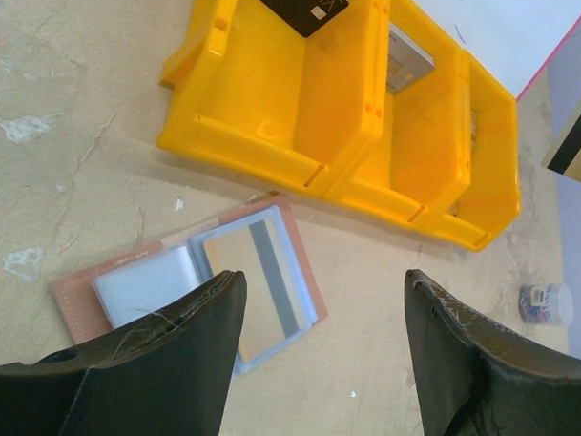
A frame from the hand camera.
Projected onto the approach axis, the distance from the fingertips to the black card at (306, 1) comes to 10in.
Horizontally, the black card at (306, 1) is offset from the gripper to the left.
